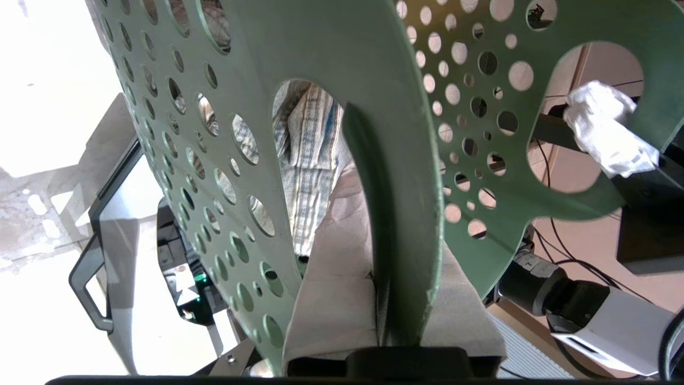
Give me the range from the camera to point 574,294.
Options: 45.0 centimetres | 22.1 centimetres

45.0 centimetres

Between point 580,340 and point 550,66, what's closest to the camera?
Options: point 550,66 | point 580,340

point 550,66

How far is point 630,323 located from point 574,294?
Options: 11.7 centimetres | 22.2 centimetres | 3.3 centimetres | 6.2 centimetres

6.2 centimetres

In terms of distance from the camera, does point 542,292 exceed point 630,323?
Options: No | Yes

Yes

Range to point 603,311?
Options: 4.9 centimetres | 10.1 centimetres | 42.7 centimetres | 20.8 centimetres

42.7 centimetres

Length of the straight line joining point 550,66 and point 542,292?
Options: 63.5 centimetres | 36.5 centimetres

36.5 centimetres

